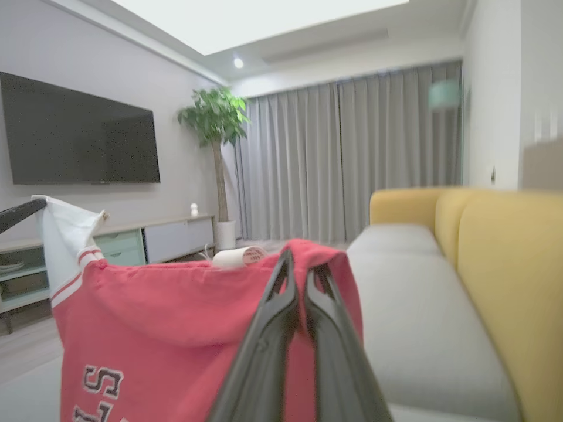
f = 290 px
Q: depth from camera for the TV located at (75, 131)
Report lengths in metres. Return JSON.
A: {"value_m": 2.29}
Q: From this vantage point, how far off is the surface at (488, 204), in metres? Return JSON.
A: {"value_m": 1.01}
Q: Next: the tall leafy plant located at (213, 118) or the surface at (535, 220), which is closer to the camera? Return JSON.
A: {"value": "surface at (535, 220)"}
Q: How far is the TV located at (75, 131) located from the tall leafy plant located at (213, 118), in metres? Return JSON.
A: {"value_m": 1.47}
Q: Distance between the surface at (197, 251) and the surface at (242, 80) please
Report lengths in metres. Return JSON.
A: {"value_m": 2.48}
Q: Is the surface at (106, 153) farther from the camera than the surface at (326, 125), or is it the other way around? Return JSON.
A: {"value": "surface at (326, 125)"}
Q: With the surface at (44, 400) as zero, what's the depth of the surface at (197, 251), in metres? Return JSON.
A: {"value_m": 2.62}
Q: What's the z-distance of the surface at (242, 80) from the camera, in metres? Return JSON.
A: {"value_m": 4.15}
